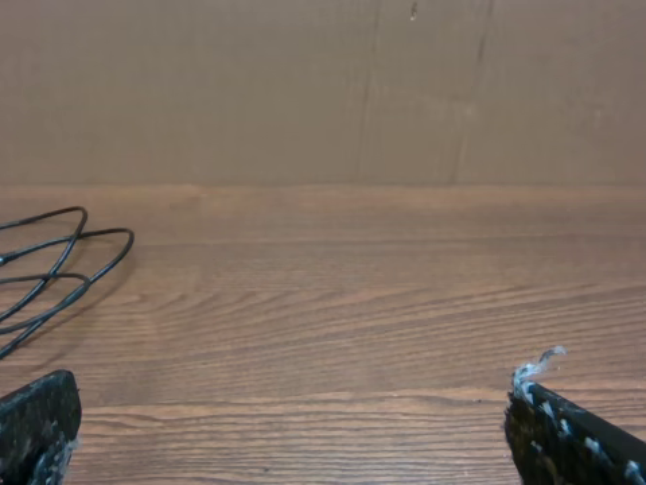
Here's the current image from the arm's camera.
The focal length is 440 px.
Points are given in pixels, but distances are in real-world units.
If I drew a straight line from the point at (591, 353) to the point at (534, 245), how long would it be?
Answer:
about 17 centimetres
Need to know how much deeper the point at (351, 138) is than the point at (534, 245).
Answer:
about 9 centimetres
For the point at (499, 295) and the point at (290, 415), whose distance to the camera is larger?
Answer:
the point at (499, 295)
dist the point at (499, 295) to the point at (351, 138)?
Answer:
about 30 centimetres
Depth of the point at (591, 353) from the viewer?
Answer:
about 36 centimetres
